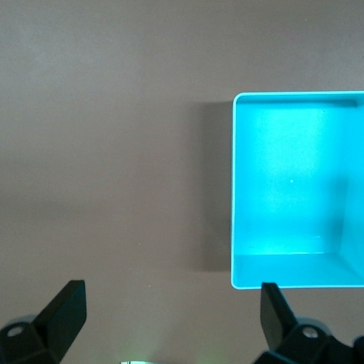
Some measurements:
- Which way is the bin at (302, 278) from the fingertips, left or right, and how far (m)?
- right 0.200 m
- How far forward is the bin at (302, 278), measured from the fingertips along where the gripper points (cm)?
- about 33.8 cm
